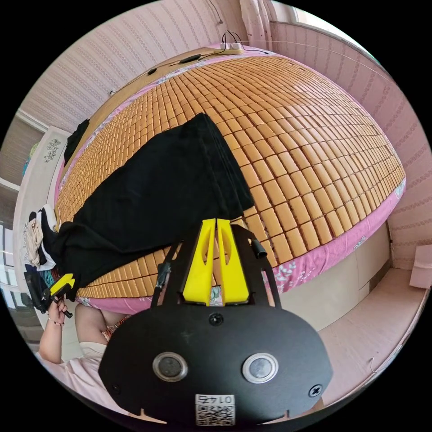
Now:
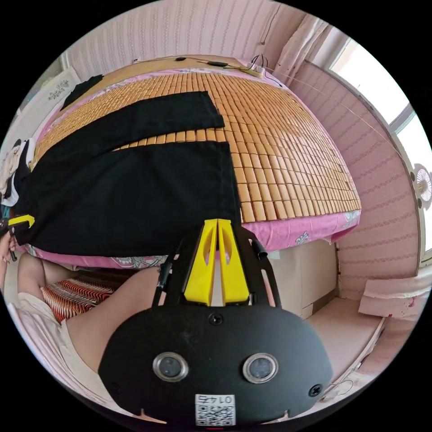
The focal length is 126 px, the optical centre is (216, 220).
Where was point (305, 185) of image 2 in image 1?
[353, 173]
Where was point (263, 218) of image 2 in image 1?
[316, 244]
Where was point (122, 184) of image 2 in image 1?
[144, 244]
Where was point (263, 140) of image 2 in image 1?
[285, 127]
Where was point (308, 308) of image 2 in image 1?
[364, 288]
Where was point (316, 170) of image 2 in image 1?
[357, 144]
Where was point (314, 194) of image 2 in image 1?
[365, 181]
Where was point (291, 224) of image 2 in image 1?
[348, 236]
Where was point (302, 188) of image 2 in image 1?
[352, 179]
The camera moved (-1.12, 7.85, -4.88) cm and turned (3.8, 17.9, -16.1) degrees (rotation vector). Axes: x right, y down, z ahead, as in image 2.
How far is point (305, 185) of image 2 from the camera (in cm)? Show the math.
In image 1: (353, 173)
Lens distortion: too large to triangulate
Estimated depth: about 26.0 cm
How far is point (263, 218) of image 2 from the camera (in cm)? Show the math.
In image 1: (316, 244)
Lens distortion: too large to triangulate
Estimated depth: about 22.2 cm
